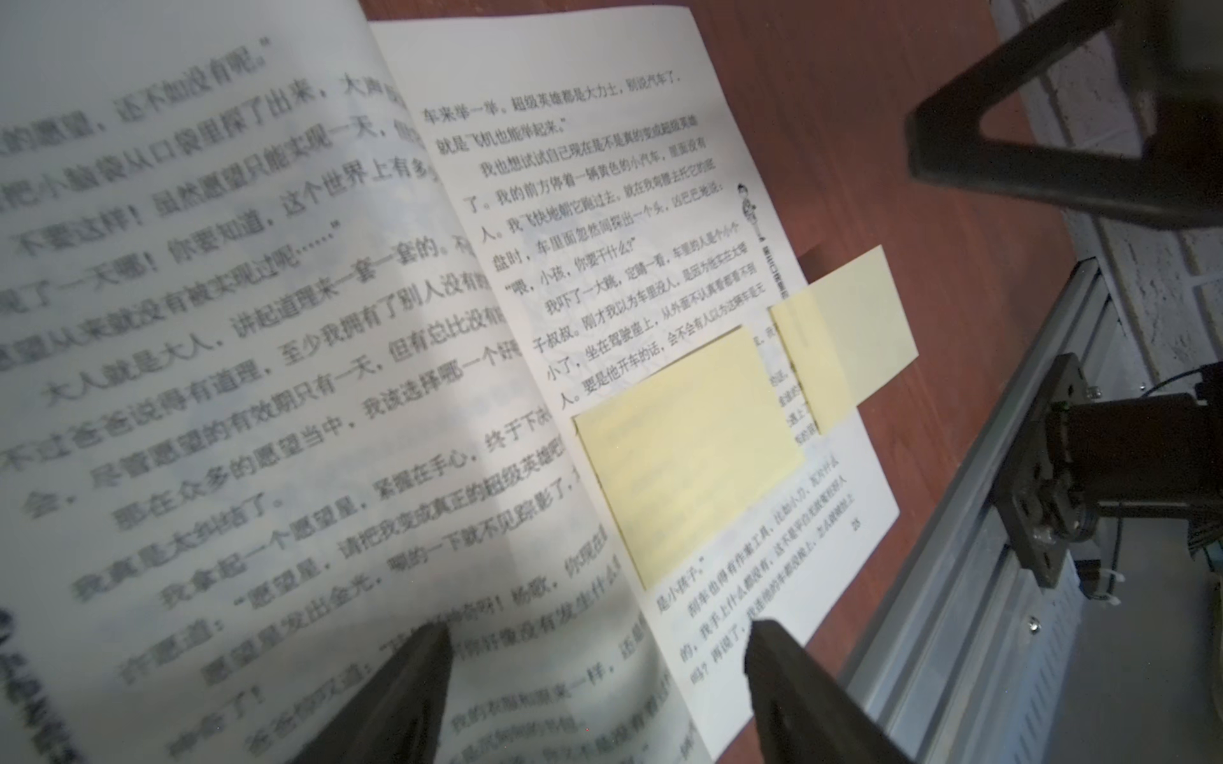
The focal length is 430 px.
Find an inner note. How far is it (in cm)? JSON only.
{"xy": [689, 450], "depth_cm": 14.7}
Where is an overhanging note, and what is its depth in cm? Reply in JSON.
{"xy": [853, 330], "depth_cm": 20.9}
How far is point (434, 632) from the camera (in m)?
0.088
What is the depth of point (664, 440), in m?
0.142
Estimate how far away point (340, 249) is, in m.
0.096
